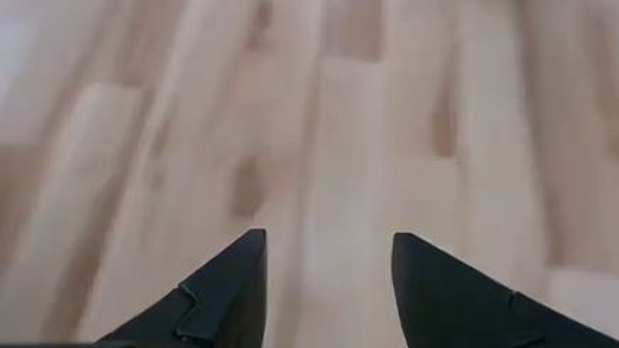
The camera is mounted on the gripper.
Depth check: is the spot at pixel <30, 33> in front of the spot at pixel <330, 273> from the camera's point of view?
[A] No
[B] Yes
A
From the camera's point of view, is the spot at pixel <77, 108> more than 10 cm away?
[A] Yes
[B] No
A
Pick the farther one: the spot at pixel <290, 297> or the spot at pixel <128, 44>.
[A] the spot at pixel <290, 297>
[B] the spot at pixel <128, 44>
B
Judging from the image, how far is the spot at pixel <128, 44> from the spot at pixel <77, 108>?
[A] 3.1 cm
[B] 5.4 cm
B
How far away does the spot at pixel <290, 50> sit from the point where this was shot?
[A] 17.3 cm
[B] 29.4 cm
B
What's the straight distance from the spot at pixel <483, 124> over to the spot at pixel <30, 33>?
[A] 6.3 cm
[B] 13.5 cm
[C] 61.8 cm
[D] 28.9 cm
D
